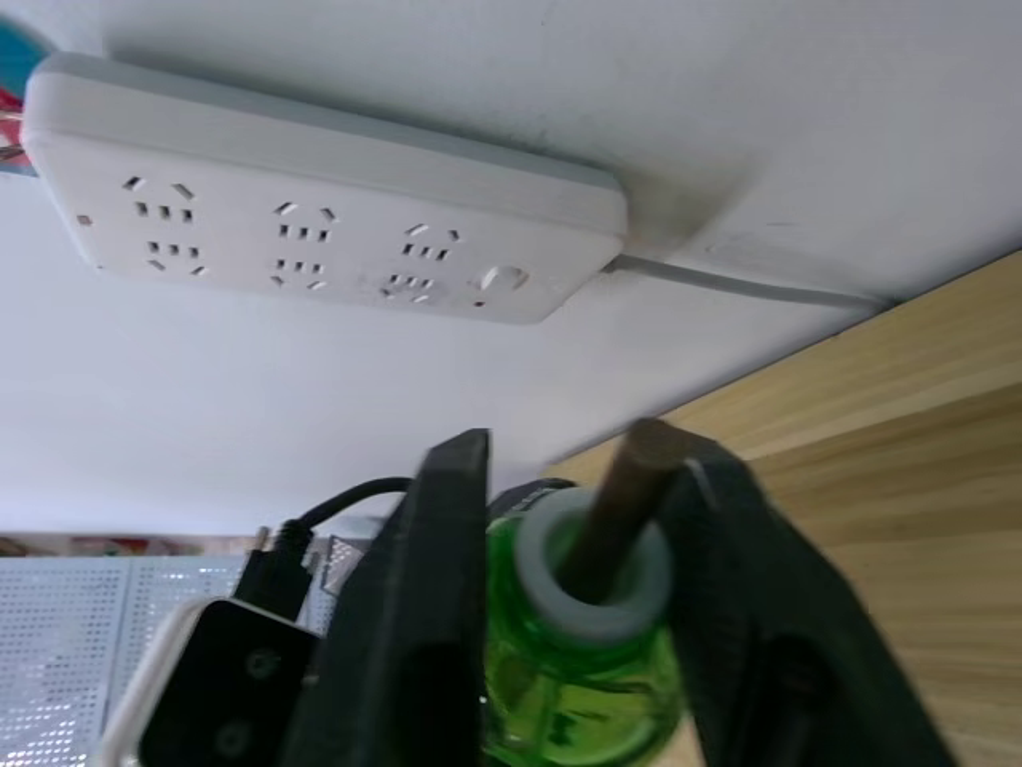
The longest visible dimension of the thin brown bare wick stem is 0.025 metres.
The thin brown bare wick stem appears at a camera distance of 0.074 metres.
